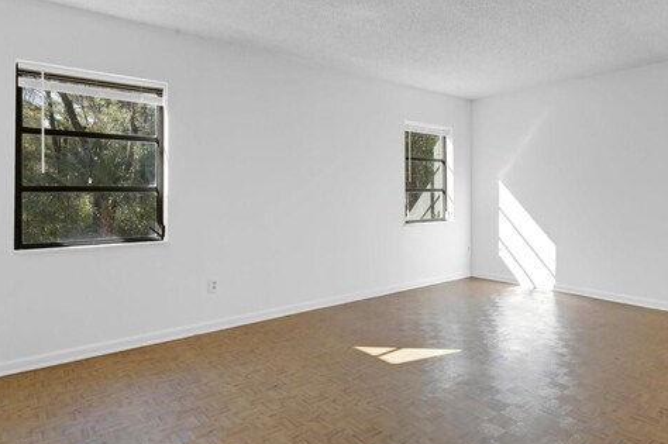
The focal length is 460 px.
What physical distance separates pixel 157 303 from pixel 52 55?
6.98ft

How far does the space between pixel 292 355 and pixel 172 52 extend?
281cm

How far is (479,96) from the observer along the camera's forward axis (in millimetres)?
6528

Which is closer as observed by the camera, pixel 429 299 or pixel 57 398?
pixel 57 398

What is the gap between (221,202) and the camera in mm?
4508

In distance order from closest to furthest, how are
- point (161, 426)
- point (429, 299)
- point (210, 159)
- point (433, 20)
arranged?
point (161, 426) → point (433, 20) → point (210, 159) → point (429, 299)

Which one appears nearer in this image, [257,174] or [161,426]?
[161,426]

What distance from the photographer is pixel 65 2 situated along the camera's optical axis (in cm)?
361

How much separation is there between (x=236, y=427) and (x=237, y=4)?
2.93 metres

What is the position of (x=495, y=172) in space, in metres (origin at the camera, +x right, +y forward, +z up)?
(2.33, 6.47, 0.71)

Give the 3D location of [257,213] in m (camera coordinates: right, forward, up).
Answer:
(-0.76, 4.75, 0.09)

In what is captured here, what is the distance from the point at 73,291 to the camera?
12.6ft

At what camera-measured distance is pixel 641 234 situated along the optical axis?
16.2ft

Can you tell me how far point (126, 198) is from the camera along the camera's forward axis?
4.13m

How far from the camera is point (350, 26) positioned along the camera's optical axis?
3904 mm

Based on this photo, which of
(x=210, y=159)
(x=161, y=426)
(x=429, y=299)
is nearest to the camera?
(x=161, y=426)

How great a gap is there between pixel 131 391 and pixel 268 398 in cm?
92

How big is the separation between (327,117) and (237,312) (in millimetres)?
2312

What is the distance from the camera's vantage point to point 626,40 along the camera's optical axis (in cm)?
404

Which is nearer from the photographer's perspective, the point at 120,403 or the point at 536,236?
the point at 120,403

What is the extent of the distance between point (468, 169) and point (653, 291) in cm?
290

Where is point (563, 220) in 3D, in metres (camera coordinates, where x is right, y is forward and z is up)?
(2.91, 5.66, 0.02)

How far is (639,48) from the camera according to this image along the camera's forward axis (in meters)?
4.26
